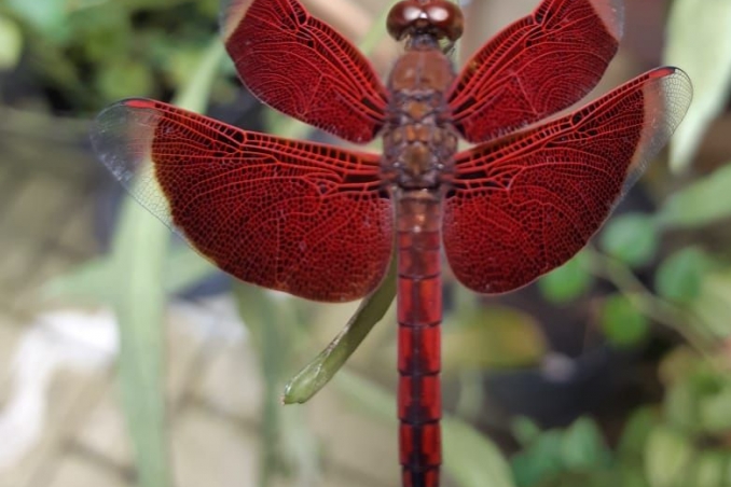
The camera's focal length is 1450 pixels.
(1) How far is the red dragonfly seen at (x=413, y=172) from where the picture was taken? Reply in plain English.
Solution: 6.7 inches or so.
